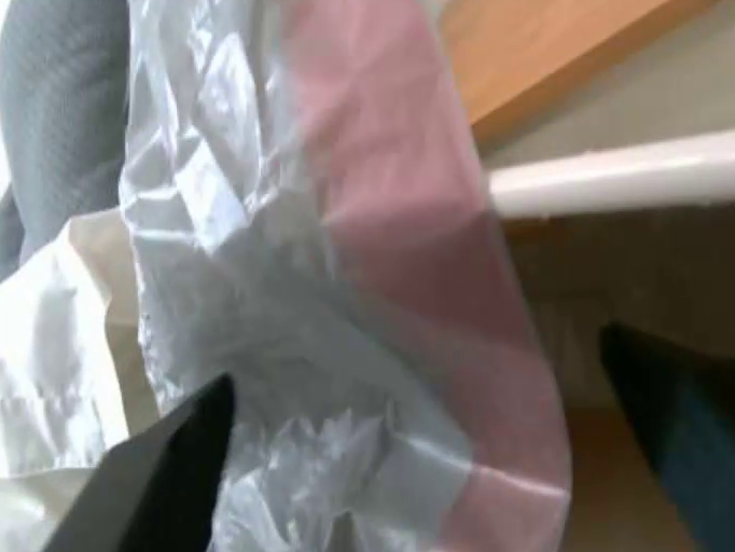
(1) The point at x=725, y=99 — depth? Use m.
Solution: The depth is 0.283 m.
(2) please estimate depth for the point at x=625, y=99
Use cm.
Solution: It's about 31.2 cm away.
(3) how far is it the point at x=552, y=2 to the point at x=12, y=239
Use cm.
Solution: ~112.7 cm
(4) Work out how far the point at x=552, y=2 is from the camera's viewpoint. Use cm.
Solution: Close to 38.2 cm.
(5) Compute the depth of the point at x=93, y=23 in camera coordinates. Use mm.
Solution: The depth is 590 mm.
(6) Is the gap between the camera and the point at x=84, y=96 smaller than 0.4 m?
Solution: No
